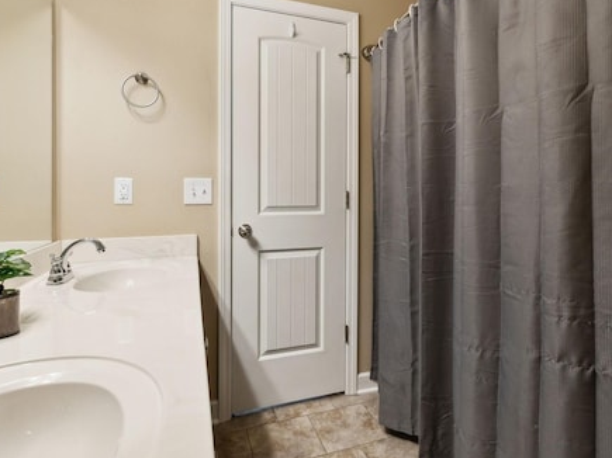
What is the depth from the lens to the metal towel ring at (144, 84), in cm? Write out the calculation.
Opposite edges: (120, 91), (162, 91)
True size across the line of sight: about 18.9 cm
Size in the image = 162 - 120 = 42 px
Focal length: about 340 px
Depth = focal length * true size / size in the image = 340 * 18.9 / 42 = 153.0 cm
